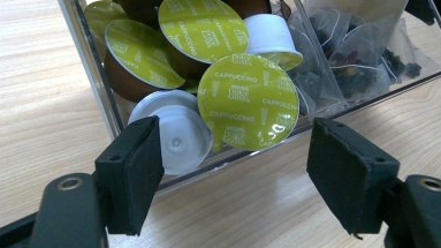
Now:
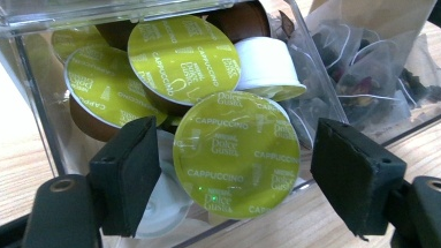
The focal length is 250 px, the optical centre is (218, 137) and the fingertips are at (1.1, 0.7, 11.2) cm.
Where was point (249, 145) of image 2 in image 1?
[258, 94]
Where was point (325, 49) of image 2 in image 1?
[318, 30]
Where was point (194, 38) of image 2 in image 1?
[210, 12]
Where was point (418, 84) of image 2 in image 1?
[398, 62]
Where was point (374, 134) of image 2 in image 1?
[359, 101]
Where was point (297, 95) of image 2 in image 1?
[295, 65]
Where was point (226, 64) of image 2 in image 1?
[237, 34]
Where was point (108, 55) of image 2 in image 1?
[136, 28]
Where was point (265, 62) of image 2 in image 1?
[268, 34]
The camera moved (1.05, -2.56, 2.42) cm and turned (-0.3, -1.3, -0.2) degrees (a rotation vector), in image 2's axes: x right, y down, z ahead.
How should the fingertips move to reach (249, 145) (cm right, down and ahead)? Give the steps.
In image 1: (258, 94)
Lens distortion: small
Corrected for the turn = (258, 94) rotated by (0.3, 1.3, 0.2) degrees = (264, 93)
Shift in y = 93 - 145 = -52 px
Pixels from centre = 93 - 137 = -44 px
Depth = (focal length * move down - pixels from centre * move ahead) / shift = (250 * (-2.56) - (-44) * 2.42) / (-52) = (-640 - (-106.48)) / (-52) = -533.52 / (-52) = 10.3 cm
Right of the camera = (x - centre x) * depth / focal length = (249 - 218) * 10.3 / 250 = 1.3 cm
Down from the camera = (y - centre y) * depth / focal length = (145 - 137) * 10.3 / 250 = 0.3 cm
From the fingertips = (right, down, depth) - fingertips = (1.3, 0.3, 10.3) - (1.1, 0.7, 11.2) = (0.2, -0.4, -0.9) cm
Between the fingers? yes
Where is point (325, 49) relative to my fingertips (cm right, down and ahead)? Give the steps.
In image 1: (318, 30)
Lens distortion: small
Corrected for the turn = (318, 30) rotated by (0.3, 1.3, 0.2) degrees = (325, 28)
Shift in y = 28 - 49 = -21 px
Pixels from centre = 28 - 137 = -109 px
Depth = (focal length * move down - pixels from centre * move ahead) / shift = (250 * (-2.56) - (-109) * 2.42) / (-21) = (-640 - (-263.78)) / (-21) = -376.22 / (-21) = 17.9 cm
Right of the camera = (x - centre x) * depth / focal length = (325 - 218) * 17.9 / 250 = 7.7 cm
Down from the camera = (y - centre y) * depth / focal length = (49 - 137) * 17.9 / 250 = -6.3 cm
From the fingertips = (right, down, depth) - fingertips = (7.7, -6.3, 17.9) - (1.1, 0.7, 11.2) = (6.6, -7.0, 6.7) cm
Between the fingers? no
